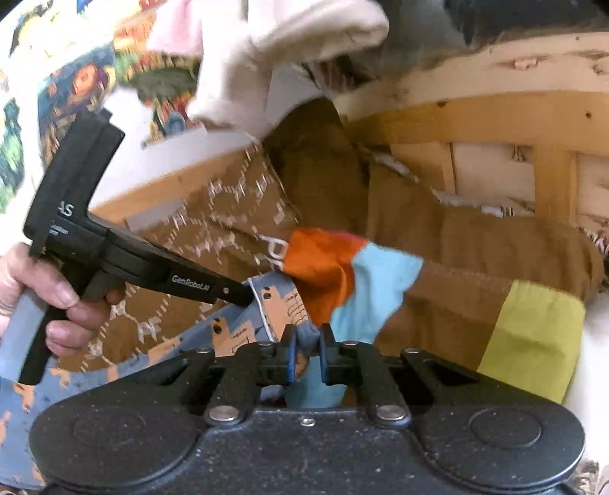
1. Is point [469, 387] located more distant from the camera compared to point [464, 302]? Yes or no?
No
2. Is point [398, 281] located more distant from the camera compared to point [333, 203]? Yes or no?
No
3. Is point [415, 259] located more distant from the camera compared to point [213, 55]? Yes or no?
No
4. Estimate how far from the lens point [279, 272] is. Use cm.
22.1 centimeters
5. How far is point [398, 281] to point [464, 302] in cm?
5.1 centimeters
